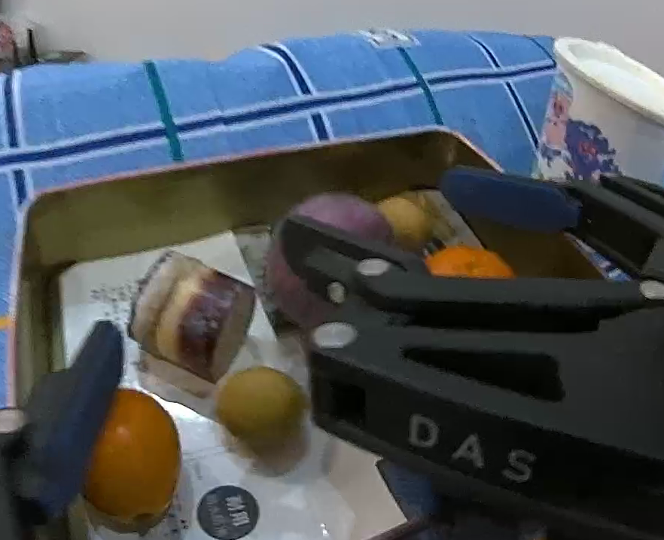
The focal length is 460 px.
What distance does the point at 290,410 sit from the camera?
0.449ft

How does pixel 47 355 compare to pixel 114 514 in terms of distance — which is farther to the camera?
pixel 47 355

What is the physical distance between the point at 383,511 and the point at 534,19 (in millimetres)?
1168

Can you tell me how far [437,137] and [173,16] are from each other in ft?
3.874

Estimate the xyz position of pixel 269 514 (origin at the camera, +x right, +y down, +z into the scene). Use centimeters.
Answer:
(-1.6, 7.8, 13.1)

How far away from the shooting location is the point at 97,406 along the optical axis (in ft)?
0.269

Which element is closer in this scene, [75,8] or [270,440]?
[270,440]

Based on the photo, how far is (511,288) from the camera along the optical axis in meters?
0.083

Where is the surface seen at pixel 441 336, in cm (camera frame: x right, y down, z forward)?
(1.9, 1.1, 7.6)

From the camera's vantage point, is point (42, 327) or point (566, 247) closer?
point (42, 327)

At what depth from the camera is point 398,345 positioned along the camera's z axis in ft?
0.247

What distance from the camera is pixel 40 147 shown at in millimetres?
181

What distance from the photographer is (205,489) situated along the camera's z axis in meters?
0.133

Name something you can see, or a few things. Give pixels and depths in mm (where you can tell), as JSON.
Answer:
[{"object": "gold metal tin", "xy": [41, 271]}, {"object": "smooth orange fruit", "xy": [131, 459], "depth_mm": 101}, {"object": "yellow-green fruit", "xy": [263, 407], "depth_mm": 133}, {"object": "cake roll", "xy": [191, 316], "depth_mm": 140}]

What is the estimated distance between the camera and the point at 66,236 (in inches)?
6.62

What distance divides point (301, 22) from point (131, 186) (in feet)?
3.560

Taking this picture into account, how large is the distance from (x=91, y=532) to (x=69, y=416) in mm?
73

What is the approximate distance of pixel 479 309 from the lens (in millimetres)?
81
